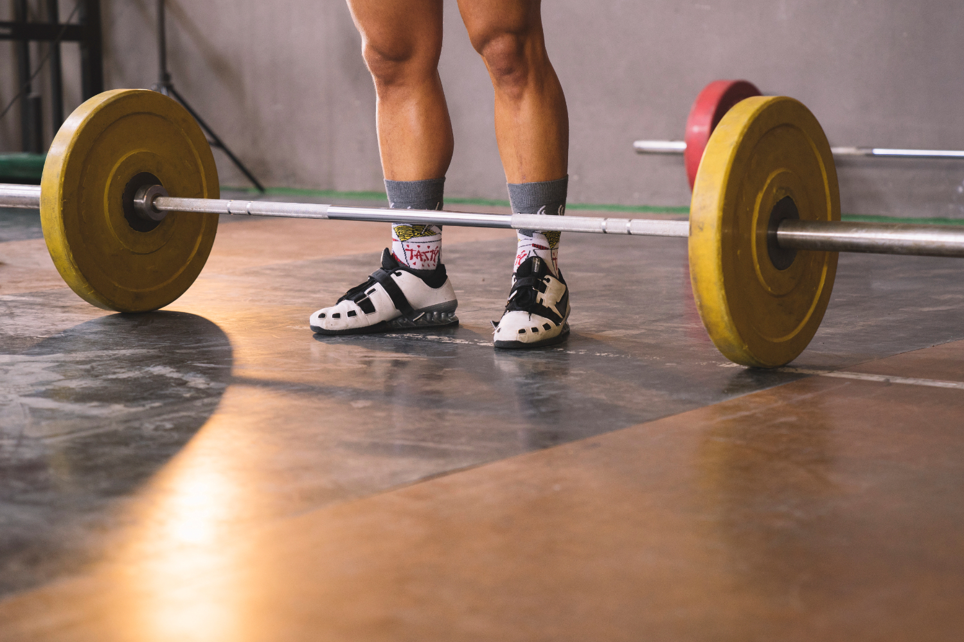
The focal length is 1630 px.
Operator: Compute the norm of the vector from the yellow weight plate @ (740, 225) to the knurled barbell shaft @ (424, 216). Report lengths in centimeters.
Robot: 59.9 cm
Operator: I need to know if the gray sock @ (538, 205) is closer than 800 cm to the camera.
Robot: Yes
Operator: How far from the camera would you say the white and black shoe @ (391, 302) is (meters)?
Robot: 3.129 m
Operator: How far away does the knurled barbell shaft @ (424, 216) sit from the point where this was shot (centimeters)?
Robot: 291.7 cm
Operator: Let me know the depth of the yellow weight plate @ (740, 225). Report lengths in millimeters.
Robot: 2613 mm
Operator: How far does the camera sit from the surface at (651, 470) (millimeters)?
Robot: 2234 mm
